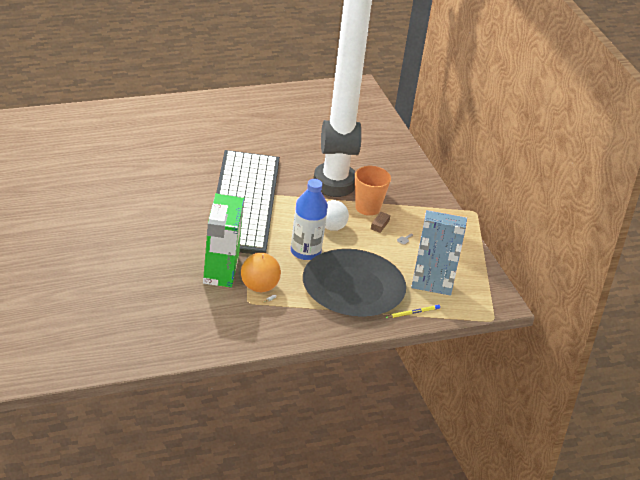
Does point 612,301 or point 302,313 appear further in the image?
point 612,301

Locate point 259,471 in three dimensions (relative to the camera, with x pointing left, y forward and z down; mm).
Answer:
(158, 3836, 604)

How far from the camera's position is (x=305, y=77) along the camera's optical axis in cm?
537.4

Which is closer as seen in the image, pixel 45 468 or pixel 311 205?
pixel 311 205

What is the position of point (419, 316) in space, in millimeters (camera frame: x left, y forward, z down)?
(-207, 3062, 159)

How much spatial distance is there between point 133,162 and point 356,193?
52.2 cm

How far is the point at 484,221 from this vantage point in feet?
11.832

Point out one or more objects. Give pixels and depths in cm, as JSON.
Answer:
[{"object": "cup", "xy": [370, 189], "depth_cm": 325.7}, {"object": "keyboard", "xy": [257, 192], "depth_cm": 330.8}]

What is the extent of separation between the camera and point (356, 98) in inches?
127.59

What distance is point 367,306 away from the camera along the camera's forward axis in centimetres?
305.8

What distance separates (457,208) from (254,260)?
1.910ft

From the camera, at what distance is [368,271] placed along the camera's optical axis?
10.343 ft

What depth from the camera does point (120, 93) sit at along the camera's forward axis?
5.154 metres

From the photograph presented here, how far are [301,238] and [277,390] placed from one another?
1039 millimetres

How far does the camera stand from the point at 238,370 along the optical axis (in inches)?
114.29

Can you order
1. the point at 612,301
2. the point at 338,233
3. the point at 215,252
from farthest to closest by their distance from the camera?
1. the point at 612,301
2. the point at 338,233
3. the point at 215,252

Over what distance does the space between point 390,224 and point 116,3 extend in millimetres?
2667

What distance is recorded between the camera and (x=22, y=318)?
2.923 meters
